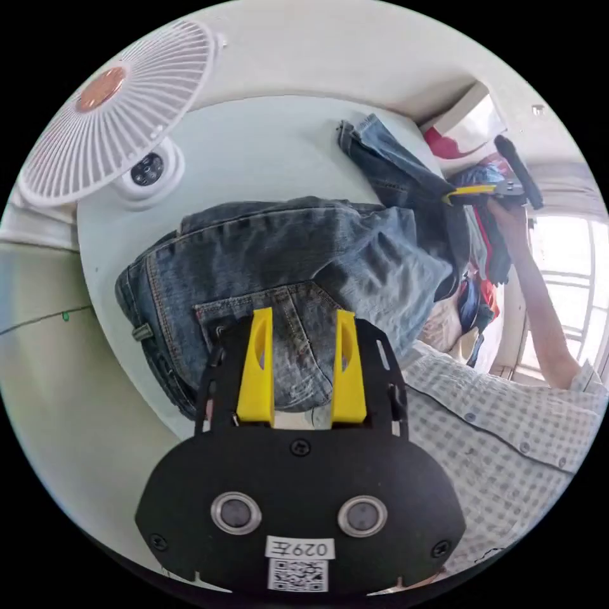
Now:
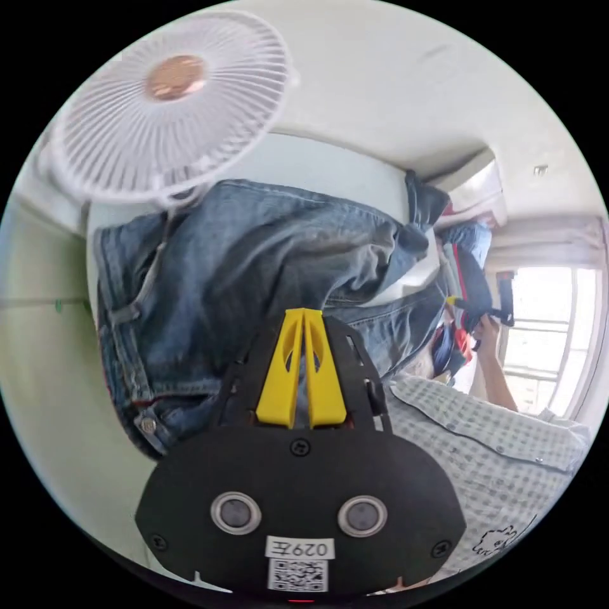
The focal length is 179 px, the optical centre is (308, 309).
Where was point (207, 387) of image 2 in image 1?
hidden
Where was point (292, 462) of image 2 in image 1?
on the gripper
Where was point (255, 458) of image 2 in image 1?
on the gripper
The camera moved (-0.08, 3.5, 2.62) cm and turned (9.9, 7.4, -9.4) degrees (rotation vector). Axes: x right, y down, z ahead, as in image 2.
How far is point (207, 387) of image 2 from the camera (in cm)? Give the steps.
Same point in image 1: hidden, so can't triangulate
Estimated depth ≈ 17.4 cm
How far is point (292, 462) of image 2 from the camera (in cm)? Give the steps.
Same point in image 1: it moves with the camera, so can't triangulate
Estimated depth ≈ 4.2 cm
